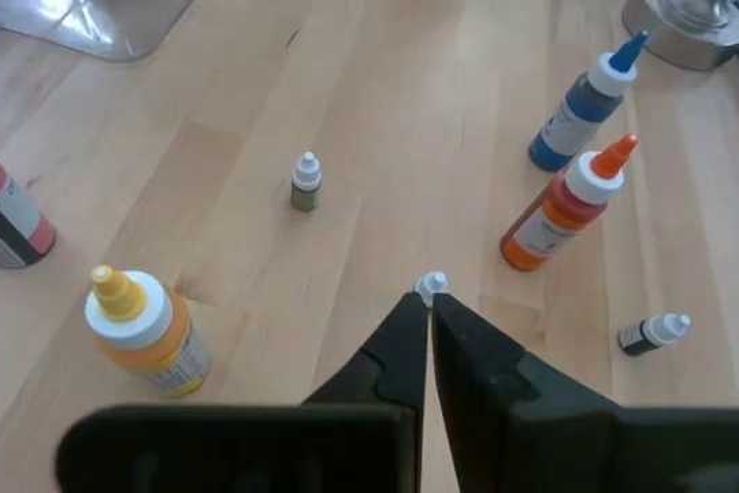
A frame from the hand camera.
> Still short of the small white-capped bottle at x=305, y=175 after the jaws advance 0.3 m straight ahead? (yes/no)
no
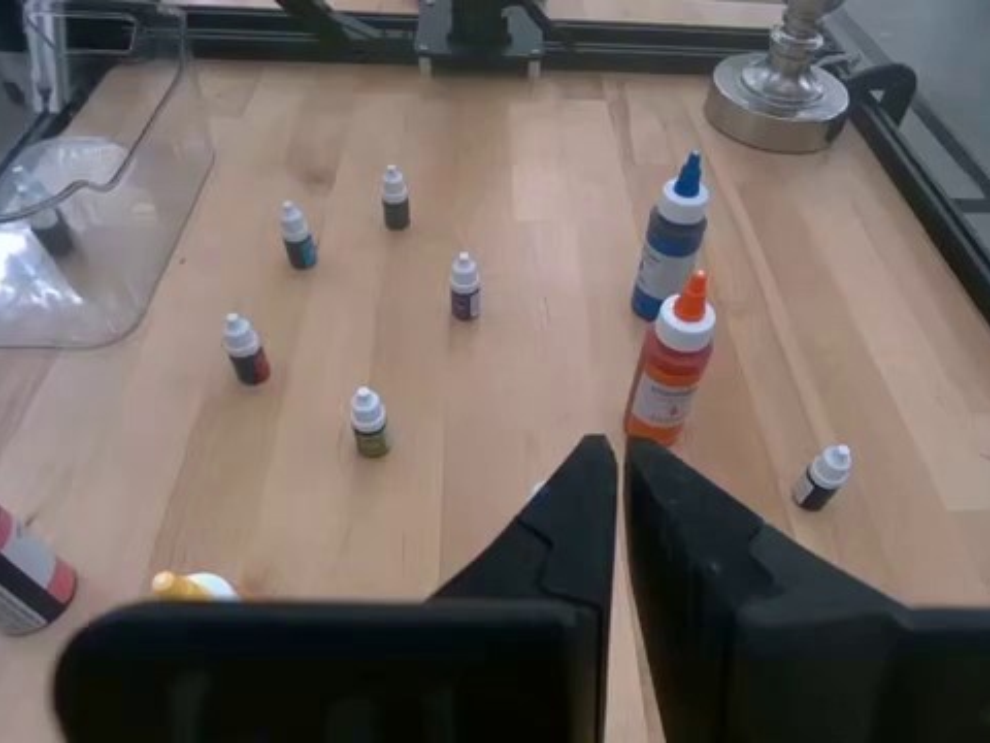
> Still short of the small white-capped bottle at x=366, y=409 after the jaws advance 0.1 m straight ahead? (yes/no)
yes
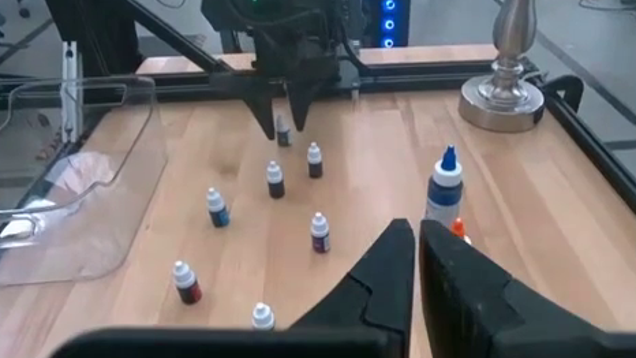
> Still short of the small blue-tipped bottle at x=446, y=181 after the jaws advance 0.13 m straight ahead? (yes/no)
yes
